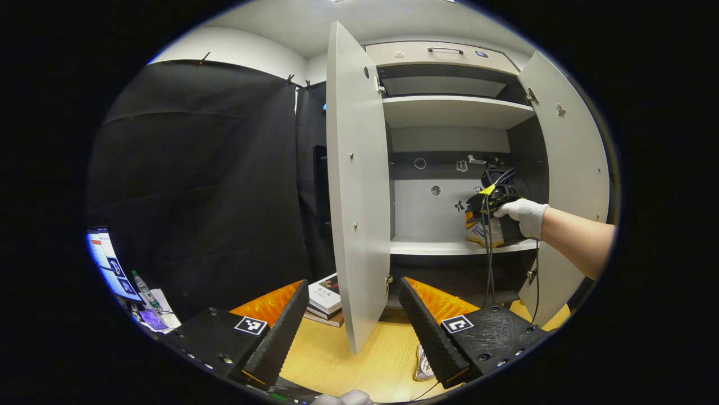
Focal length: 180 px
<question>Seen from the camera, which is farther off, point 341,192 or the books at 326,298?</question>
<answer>books at 326,298</answer>
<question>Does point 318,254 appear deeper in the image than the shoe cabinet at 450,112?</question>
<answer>Yep</answer>
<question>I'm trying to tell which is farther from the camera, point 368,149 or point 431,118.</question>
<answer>point 431,118</answer>
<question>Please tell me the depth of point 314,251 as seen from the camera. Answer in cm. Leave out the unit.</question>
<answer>104.8</answer>
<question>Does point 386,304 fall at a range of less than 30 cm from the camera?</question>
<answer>Nope</answer>
